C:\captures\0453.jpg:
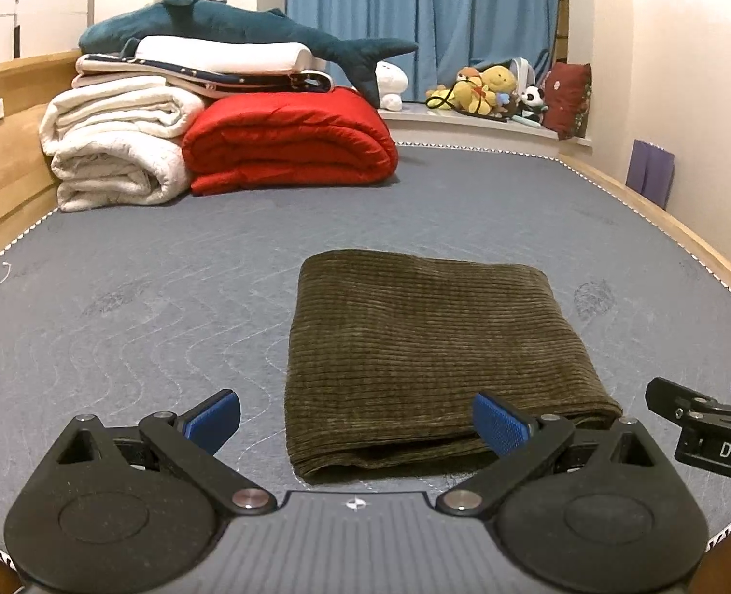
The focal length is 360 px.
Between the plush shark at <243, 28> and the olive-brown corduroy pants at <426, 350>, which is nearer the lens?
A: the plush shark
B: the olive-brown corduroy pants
B
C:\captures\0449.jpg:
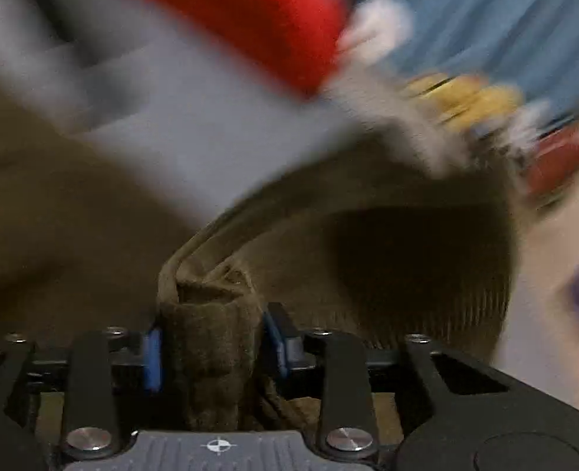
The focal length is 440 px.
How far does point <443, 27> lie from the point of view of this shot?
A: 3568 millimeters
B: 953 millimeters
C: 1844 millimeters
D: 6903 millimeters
C
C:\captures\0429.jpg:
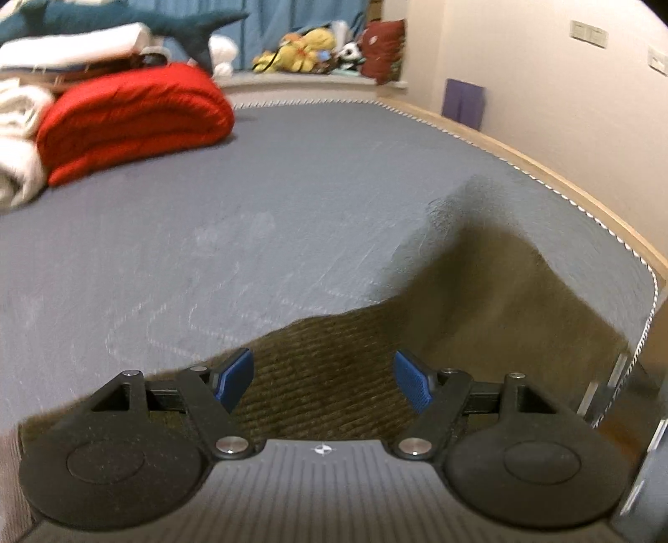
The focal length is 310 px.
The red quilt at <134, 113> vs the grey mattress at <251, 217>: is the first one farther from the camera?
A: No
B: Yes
B
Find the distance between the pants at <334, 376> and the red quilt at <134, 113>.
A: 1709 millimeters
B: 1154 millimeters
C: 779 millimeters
C
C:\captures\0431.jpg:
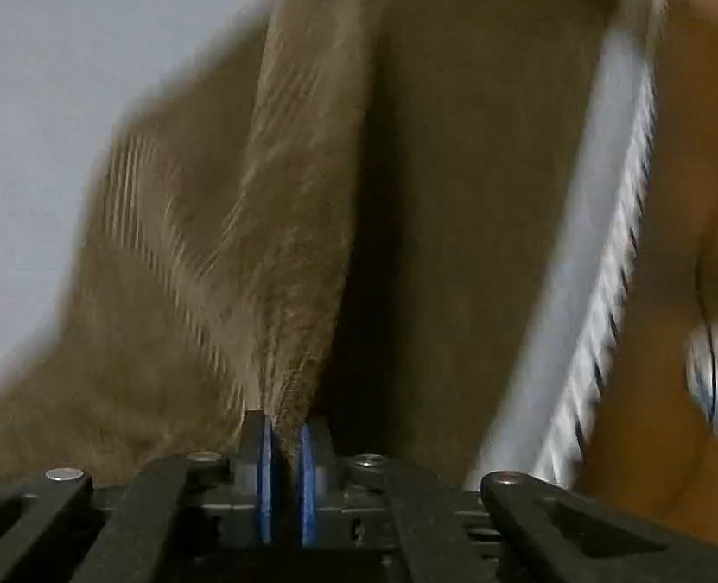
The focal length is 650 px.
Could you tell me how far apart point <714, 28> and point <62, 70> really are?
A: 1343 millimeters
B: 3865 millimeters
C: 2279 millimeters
A
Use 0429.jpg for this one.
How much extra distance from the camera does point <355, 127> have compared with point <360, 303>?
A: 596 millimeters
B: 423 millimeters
A
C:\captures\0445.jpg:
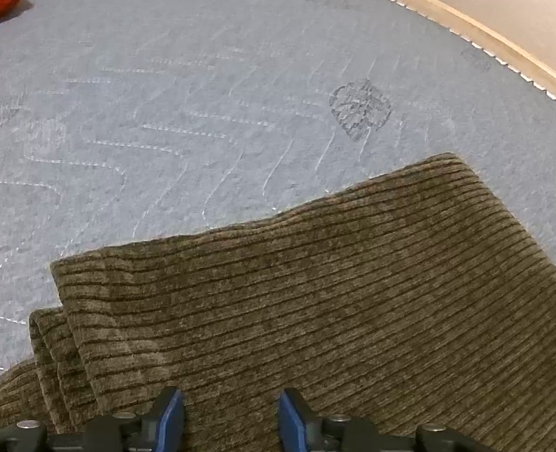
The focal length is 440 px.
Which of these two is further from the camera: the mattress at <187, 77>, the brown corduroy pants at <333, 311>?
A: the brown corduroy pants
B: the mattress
B
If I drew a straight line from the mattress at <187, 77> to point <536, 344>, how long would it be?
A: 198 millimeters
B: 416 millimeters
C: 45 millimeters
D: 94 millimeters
B
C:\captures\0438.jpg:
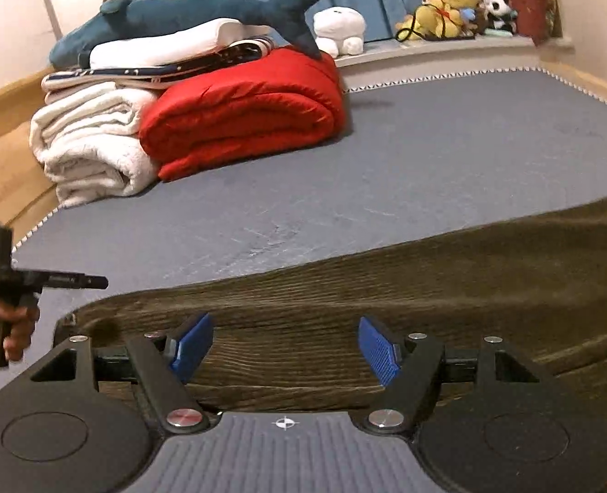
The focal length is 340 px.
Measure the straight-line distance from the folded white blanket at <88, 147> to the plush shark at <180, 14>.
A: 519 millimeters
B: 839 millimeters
A
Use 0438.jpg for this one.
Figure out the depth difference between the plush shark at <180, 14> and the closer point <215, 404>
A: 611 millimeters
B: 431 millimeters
A
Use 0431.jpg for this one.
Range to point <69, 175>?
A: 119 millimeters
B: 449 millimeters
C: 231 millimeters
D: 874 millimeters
B
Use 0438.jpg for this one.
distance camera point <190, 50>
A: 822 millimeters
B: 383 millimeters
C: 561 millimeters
A
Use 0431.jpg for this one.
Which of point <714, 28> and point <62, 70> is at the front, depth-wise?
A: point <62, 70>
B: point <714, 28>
A
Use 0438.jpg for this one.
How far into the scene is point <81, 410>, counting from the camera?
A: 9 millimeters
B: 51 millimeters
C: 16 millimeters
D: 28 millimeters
B
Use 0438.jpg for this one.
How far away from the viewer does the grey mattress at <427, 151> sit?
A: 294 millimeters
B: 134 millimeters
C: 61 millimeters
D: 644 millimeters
D
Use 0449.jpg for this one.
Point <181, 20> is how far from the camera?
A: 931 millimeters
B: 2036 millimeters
A
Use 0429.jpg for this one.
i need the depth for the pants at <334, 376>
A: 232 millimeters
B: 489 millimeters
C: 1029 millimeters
A
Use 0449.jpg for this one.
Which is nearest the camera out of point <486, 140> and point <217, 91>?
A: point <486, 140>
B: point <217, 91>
B
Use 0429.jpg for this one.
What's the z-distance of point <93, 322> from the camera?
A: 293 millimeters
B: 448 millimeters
A
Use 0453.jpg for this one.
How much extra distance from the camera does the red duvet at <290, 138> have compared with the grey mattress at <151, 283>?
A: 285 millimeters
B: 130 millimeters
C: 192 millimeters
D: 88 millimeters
A
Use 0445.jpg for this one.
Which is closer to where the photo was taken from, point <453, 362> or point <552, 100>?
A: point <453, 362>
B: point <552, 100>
A
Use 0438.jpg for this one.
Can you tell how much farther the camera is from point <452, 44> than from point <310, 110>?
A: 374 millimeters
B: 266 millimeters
B
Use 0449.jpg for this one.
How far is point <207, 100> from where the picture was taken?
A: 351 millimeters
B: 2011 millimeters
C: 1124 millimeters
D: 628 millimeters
D
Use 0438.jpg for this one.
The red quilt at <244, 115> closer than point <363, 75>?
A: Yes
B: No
A
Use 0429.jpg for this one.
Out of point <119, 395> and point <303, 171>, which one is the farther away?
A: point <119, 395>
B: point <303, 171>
B
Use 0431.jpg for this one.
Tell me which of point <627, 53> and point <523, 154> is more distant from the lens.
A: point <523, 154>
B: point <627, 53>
B
